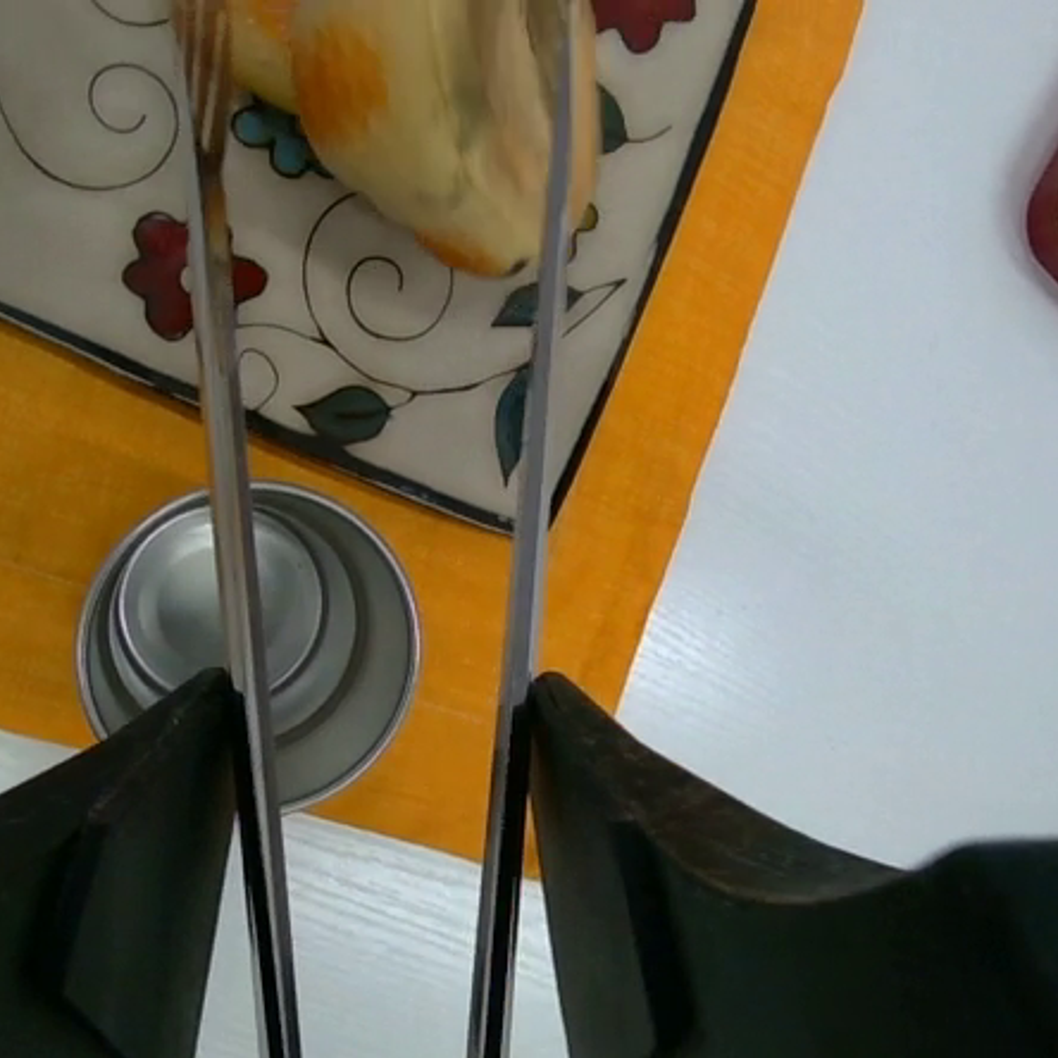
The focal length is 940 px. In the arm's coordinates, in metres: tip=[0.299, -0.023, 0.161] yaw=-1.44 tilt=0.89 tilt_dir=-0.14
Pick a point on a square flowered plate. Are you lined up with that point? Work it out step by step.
Square flowered plate: at (25, 167)
Spot straight below the gripper: (261, 622)
Gap right in the image ≈ -0.061 m
Gap up in the image ≈ 0.124 m
Image right, in the arm's axes = (cos(yaw), sin(yaw)) = (cos(-1.44), sin(-1.44)) = (0.130, -0.991)
Image up, in the arm's axes = (-sin(yaw), cos(yaw)) = (0.991, 0.130)
Move = gap right × image right + gap up × image up = -0.061 × (0.130, -0.991) + 0.124 × (0.991, 0.130) = (0.115, 0.077) m
New position = tip + move = (0.299, -0.023) + (0.115, 0.077) = (0.414, 0.054) m
Distance to move = √(0.115² + 0.077²) = 0.138 m
Lined up (within 0.02 m)? 0.138 ≥ 0.02, so no
